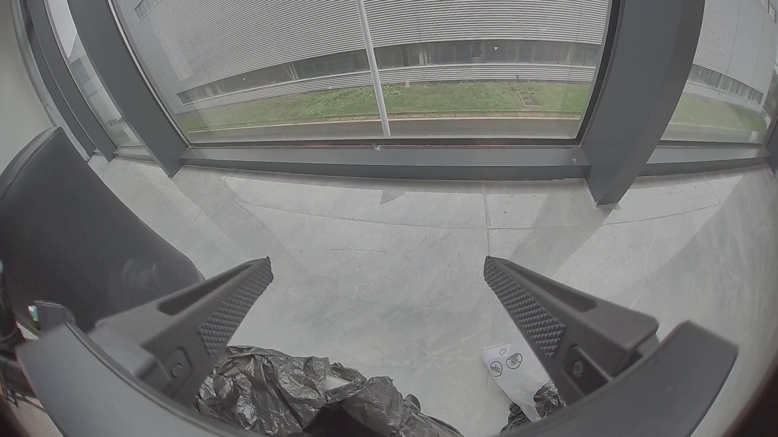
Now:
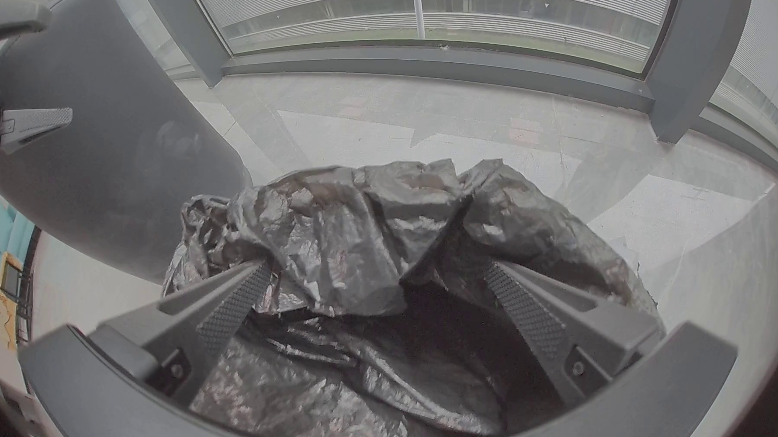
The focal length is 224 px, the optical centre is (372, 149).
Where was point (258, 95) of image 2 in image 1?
[213, 194]
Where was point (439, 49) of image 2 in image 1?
[373, 149]
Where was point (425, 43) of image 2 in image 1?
[360, 143]
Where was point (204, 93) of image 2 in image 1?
[163, 184]
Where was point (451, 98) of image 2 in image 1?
[384, 201]
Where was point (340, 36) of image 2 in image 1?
[284, 135]
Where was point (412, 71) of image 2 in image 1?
[349, 173]
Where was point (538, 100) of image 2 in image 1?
[469, 192]
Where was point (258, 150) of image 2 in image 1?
[214, 257]
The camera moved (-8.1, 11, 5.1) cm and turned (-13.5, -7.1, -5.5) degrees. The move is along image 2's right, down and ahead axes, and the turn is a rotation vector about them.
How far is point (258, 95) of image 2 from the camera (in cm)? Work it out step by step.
In image 1: (213, 194)
Lens distortion: too large to triangulate
Depth by eye ~ 64.4 cm
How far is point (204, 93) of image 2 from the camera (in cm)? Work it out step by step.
In image 1: (163, 184)
Lens distortion: too large to triangulate
Depth by eye ~ 81.2 cm
